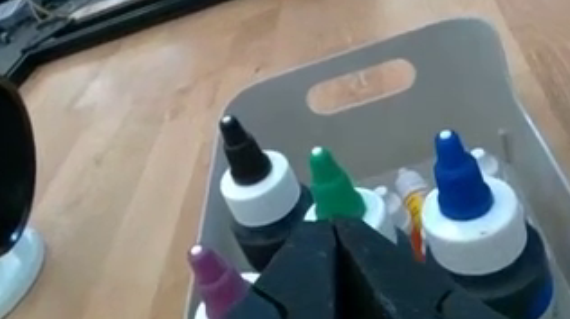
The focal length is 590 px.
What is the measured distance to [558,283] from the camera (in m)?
0.248

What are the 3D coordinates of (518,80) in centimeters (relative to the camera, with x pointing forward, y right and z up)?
(36.5, 14.6, 5.0)

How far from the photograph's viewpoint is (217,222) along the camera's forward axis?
0.790 feet

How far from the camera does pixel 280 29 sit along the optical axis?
557mm

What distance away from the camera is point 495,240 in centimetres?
16.0

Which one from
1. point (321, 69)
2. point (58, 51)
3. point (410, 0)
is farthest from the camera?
point (58, 51)

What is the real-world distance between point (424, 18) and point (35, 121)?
1.333 feet

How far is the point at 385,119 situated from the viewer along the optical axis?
312 millimetres

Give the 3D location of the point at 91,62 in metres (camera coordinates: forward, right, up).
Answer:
(0.692, -0.233, 0.117)

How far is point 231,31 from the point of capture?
0.599 meters

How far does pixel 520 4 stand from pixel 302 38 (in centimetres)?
18.5

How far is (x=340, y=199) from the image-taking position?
6.80 inches

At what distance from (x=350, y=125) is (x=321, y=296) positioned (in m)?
0.244

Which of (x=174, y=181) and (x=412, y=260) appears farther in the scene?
(x=174, y=181)

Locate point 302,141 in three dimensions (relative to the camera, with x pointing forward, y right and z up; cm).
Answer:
(31.9, 0.9, 1.0)

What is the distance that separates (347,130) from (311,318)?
25.2 cm

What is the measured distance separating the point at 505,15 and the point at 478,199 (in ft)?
1.028

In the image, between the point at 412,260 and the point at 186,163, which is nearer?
the point at 412,260

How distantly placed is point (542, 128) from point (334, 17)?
259mm

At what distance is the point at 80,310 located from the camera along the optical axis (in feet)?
1.149

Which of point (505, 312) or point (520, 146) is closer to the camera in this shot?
point (505, 312)

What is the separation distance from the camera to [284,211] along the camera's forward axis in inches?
8.32

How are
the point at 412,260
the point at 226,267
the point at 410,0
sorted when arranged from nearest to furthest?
the point at 412,260, the point at 226,267, the point at 410,0
